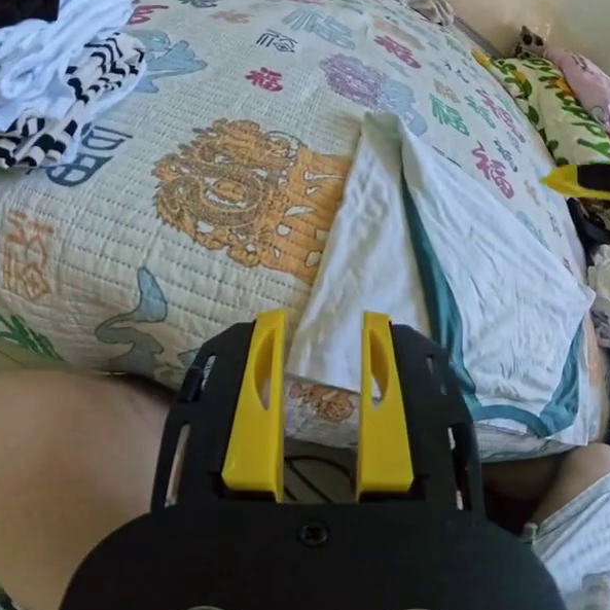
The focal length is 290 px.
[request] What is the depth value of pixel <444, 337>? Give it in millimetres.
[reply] 238 mm
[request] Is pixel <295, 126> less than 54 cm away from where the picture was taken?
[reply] Yes
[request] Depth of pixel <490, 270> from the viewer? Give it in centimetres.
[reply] 30.6 cm
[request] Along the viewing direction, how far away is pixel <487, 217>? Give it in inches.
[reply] 13.1 in
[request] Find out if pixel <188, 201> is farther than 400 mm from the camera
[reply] No
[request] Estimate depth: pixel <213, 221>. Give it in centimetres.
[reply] 19.9 cm
